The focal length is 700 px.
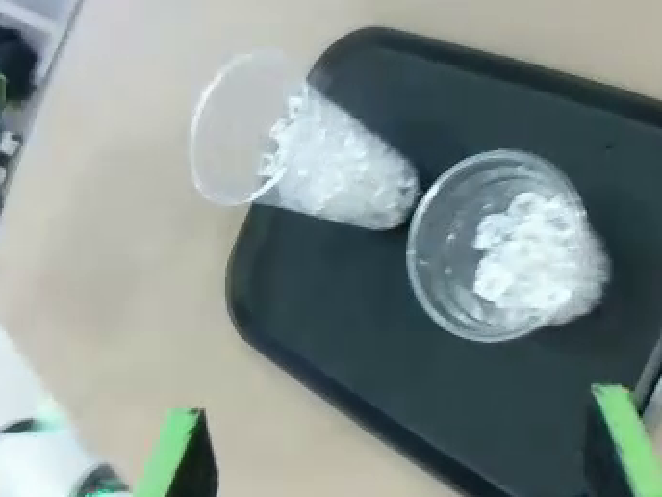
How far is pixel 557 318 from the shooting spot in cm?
36.2

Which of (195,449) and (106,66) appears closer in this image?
(195,449)

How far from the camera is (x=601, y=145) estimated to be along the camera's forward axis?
0.411 meters

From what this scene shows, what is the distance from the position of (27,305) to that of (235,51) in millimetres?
521

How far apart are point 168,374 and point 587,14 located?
502 millimetres

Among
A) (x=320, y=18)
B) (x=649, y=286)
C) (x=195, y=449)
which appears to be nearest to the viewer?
(x=195, y=449)

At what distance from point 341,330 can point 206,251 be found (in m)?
0.197

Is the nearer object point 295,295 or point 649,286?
point 649,286

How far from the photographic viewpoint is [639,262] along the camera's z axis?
384 millimetres

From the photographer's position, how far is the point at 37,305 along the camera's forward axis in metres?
0.932

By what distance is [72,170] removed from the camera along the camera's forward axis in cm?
90.5

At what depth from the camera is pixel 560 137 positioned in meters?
0.432

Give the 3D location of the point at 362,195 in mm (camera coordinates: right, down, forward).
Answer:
(20, -32, 431)

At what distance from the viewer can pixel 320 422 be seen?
20.88 inches

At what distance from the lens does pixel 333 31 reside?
59.8 centimetres

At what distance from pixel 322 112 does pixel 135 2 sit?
564 millimetres

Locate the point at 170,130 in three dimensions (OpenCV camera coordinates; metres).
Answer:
(-0.178, -0.130, 0.755)

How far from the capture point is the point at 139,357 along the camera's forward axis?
72.1cm

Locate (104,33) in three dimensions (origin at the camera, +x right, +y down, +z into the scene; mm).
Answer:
(-310, -289, 893)

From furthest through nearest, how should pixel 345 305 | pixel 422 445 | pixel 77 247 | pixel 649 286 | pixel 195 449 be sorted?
1. pixel 77 247
2. pixel 345 305
3. pixel 422 445
4. pixel 649 286
5. pixel 195 449

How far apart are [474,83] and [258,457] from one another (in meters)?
0.345

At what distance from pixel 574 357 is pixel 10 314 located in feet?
2.866

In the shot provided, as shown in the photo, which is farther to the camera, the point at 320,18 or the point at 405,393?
the point at 320,18
